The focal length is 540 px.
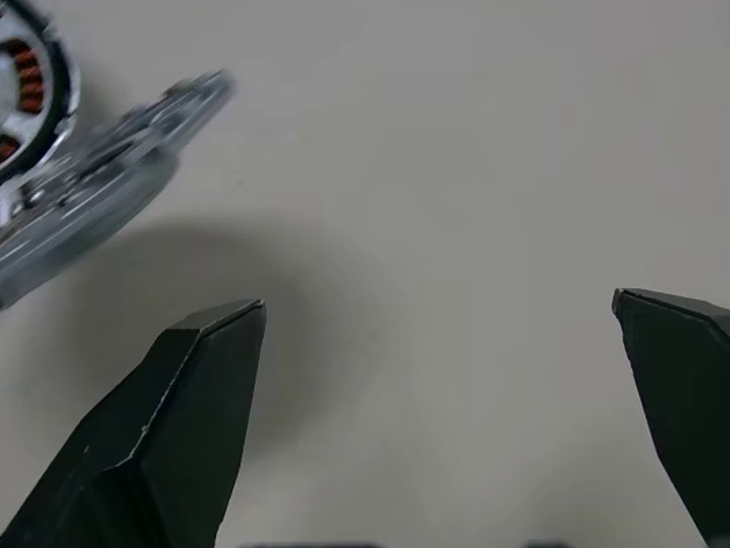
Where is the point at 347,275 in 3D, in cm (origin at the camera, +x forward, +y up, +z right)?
(21.5, 0.0, -0.7)

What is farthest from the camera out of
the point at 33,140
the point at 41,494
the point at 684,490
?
the point at 33,140

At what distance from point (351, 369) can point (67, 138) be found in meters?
0.125

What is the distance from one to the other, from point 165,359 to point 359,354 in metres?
0.135

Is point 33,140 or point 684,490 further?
point 33,140

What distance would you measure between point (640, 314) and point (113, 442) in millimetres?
84

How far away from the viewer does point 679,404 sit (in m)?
0.081

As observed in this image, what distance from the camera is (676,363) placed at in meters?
0.082

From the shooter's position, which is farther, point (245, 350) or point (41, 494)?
point (245, 350)

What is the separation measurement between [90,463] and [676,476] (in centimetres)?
8.2

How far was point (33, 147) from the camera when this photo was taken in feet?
0.545

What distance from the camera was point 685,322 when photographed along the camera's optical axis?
0.080 metres

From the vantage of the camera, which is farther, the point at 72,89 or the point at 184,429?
the point at 72,89

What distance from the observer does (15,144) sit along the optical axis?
0.167 metres

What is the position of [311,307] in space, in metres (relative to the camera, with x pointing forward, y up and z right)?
(0.204, -0.012, -0.020)

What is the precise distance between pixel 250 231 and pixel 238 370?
0.389ft

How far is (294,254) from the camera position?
207mm

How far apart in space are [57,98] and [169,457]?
15.1cm

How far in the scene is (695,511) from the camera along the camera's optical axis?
77mm

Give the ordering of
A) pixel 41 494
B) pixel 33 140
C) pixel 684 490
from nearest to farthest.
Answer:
pixel 41 494 → pixel 684 490 → pixel 33 140

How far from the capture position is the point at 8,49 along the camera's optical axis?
6.73 inches

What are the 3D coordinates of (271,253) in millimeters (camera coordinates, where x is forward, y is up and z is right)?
(203, 8, -35)

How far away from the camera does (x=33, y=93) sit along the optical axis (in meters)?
0.169
